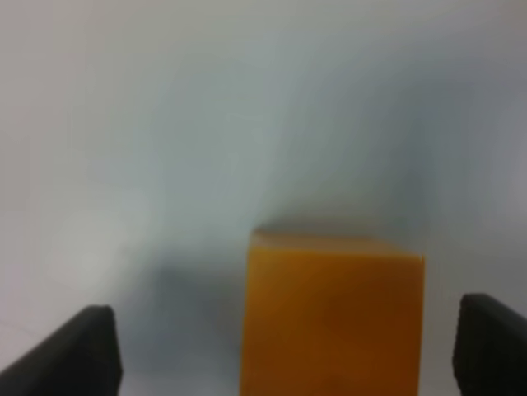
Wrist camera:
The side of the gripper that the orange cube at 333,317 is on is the right.
